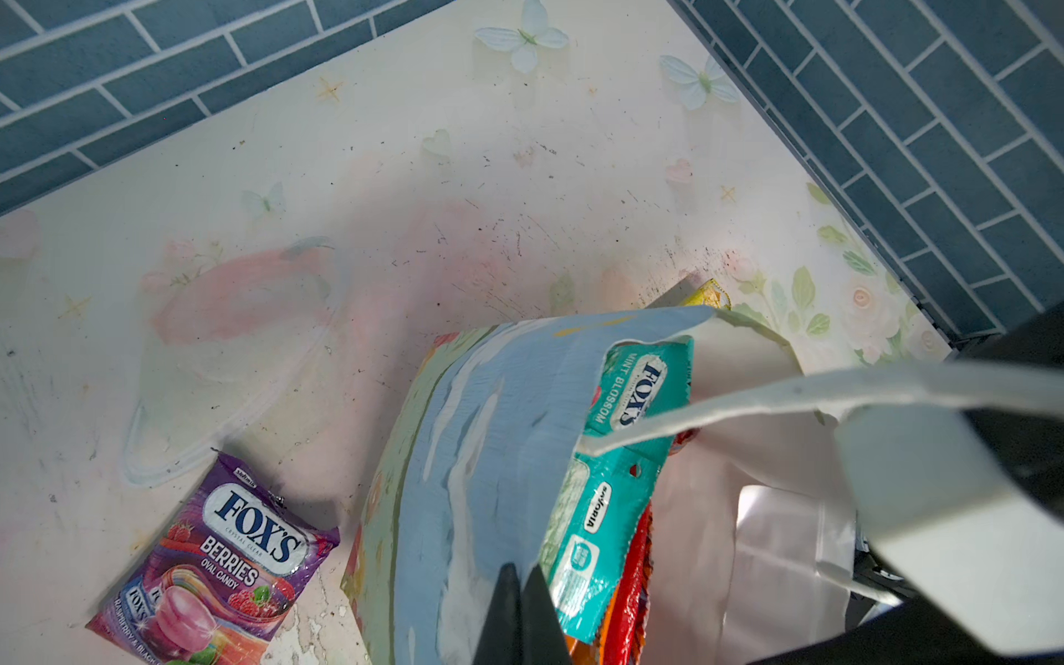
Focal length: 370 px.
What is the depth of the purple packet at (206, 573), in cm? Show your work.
True size ≈ 12.2 cm
Edge pixels: (159, 540), (279, 625)
Size in pixels = √((279 - 159)² + (625 - 540)²) = 147 px
Depth = focal length · true size / size in pixels = 370 · 12.2 / 147 = 30.7 cm
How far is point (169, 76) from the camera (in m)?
0.37
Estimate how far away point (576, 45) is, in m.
0.48
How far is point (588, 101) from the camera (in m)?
0.46
